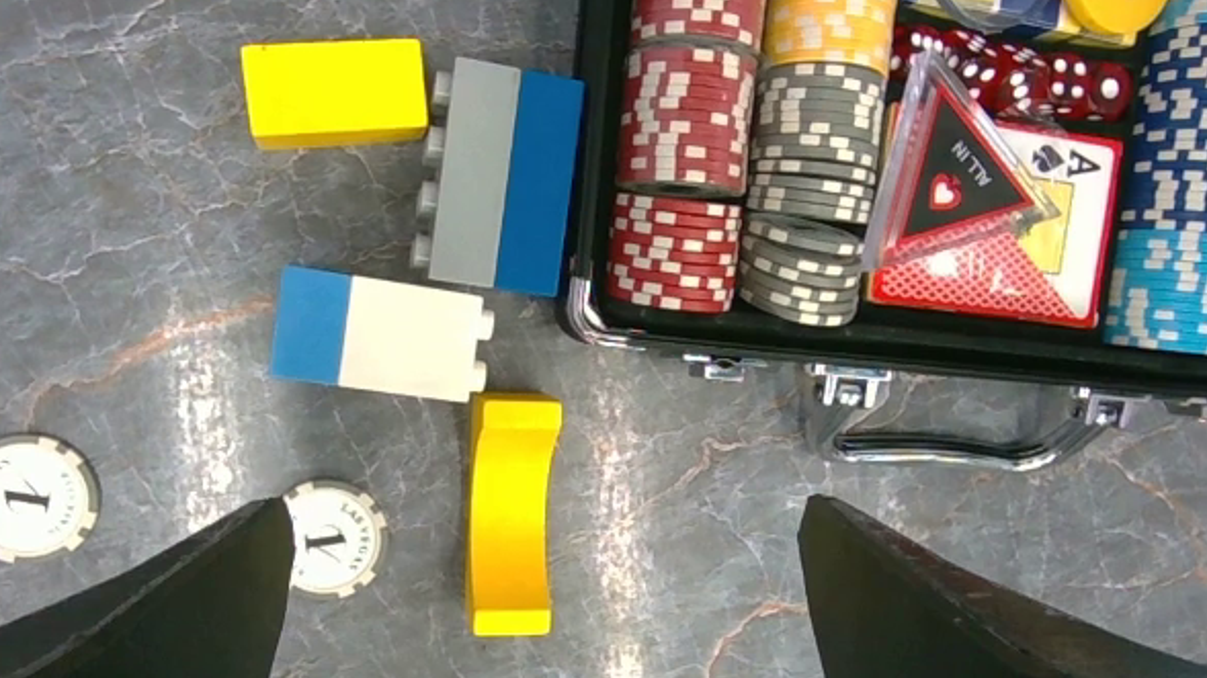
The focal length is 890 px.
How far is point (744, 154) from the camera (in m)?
0.261
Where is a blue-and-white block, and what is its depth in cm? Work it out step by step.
Pixel: (371, 334)
Edge pixels: (274, 320), (475, 349)
Size in pixels = sqrt((475 - 274)**2 + (349 - 320)**2) = 203 px
Real size ~ 5.7 cm
Depth = focal length * real size / size in pixels = 890 * 5.7 / 203 = 25.0 cm
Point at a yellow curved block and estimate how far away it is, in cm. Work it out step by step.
Pixel: (515, 418)
Edge pixels: (510, 636), (517, 393)
Size in pixels = sqrt((517 - 510)**2 + (636 - 393)**2) = 243 px
Real size ~ 7.8 cm
Depth = focal length * real size / size in pixels = 890 * 7.8 / 243 = 28.6 cm
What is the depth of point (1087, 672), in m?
0.077
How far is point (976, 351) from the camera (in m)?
0.297
